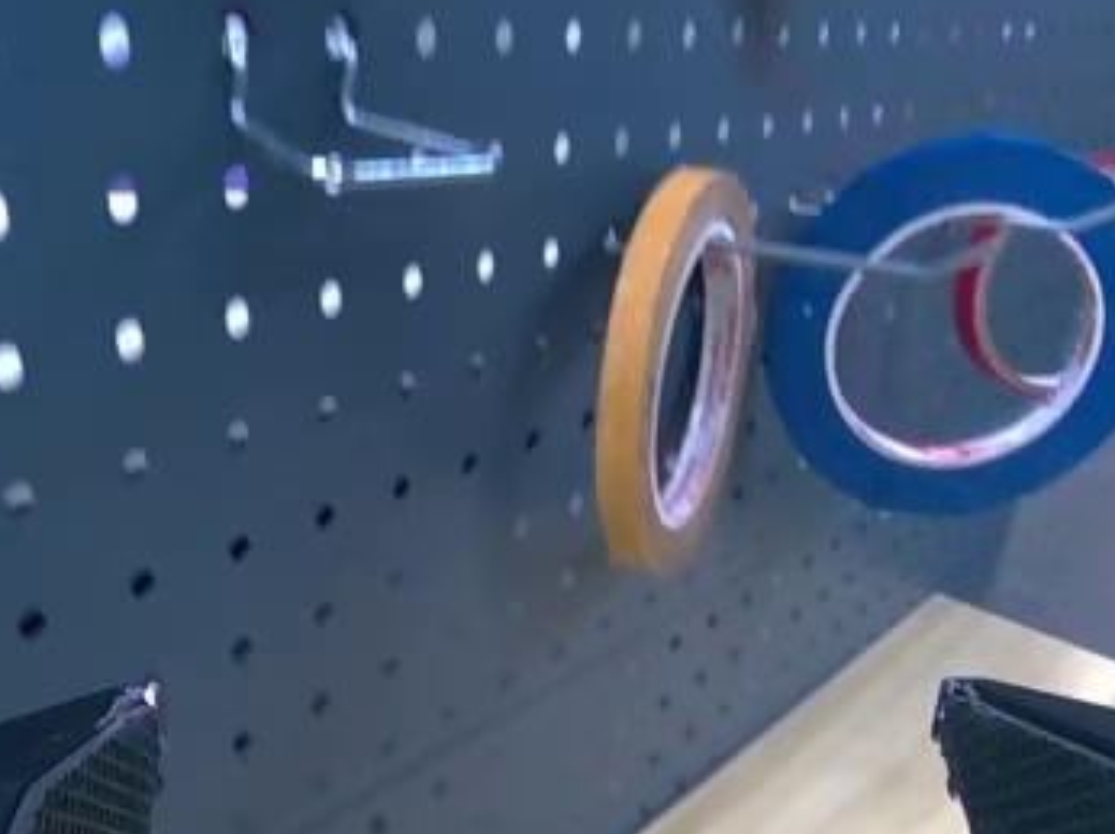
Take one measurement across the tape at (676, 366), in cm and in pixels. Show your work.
Real size ≈ 9.2 cm
Opposite edges: (649, 571), (702, 172)
Apparent size = sqrt((702 - 649)^2 + (571 - 172)^2) = 403 px
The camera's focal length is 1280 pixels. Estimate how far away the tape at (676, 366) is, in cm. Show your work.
Depth = focal length * real size / apparent size = 1280 * 9.2 / 403 = 29.2 cm
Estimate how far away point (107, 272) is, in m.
0.201
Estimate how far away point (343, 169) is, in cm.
23.0
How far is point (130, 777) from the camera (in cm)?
9.8
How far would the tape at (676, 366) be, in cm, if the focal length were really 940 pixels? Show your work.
Depth = focal length * real size / apparent size = 940 * 9.2 / 403 = 21.5 cm
